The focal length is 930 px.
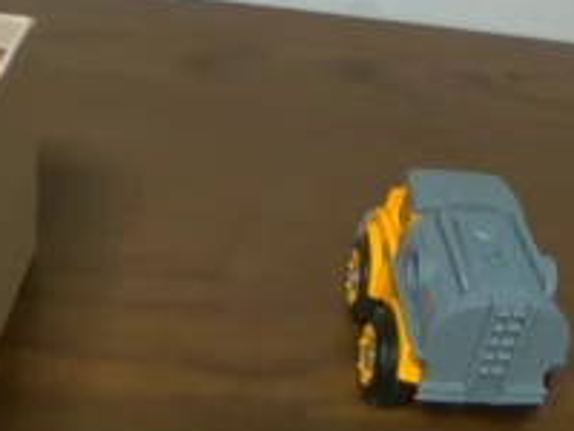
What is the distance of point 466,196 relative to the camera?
33.3 cm

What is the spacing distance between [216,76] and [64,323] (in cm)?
21.2

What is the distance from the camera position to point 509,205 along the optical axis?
32.9 centimetres

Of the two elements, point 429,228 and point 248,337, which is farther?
point 248,337

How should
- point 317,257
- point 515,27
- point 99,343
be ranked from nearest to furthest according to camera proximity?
point 99,343 < point 317,257 < point 515,27

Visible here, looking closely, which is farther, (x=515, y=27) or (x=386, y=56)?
(x=515, y=27)

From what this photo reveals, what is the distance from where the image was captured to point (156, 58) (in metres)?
0.53

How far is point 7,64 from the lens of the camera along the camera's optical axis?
0.29 m

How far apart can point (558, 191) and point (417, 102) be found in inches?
3.95

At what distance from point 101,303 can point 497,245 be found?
0.497 feet

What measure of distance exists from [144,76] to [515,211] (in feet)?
0.83

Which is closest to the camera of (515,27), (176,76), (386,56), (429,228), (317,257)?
(429,228)

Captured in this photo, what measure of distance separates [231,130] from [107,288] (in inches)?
5.29

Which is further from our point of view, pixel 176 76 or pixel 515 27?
pixel 515 27

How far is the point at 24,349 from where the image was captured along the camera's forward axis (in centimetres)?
33.7

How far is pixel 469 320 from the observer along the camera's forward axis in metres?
0.30

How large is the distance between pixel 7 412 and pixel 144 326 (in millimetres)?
61

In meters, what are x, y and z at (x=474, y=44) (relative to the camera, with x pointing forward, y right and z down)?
(0.603, 0.124, -0.113)

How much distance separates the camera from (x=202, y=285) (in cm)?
37.7

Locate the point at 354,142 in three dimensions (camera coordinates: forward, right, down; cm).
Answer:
(48.3, 3.5, -3.9)

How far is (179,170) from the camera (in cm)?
43.9

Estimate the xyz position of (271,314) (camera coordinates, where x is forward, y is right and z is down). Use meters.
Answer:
(0.368, -0.006, 0.038)

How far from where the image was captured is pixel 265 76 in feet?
1.74
